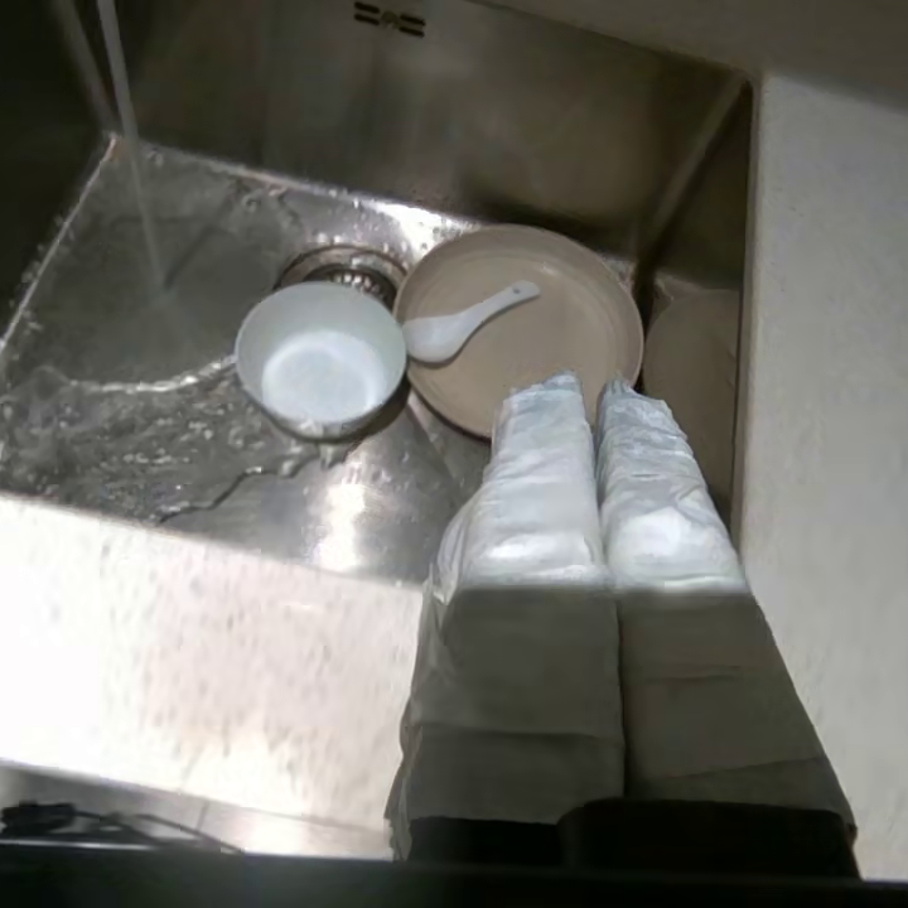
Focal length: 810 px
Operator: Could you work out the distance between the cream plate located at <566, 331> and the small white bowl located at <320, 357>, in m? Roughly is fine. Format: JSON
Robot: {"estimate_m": 0.20}
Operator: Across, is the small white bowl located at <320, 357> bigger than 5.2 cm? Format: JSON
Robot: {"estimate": true}
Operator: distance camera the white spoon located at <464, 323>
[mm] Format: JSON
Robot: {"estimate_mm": 664}
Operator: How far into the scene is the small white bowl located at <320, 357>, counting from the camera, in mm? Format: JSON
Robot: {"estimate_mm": 632}
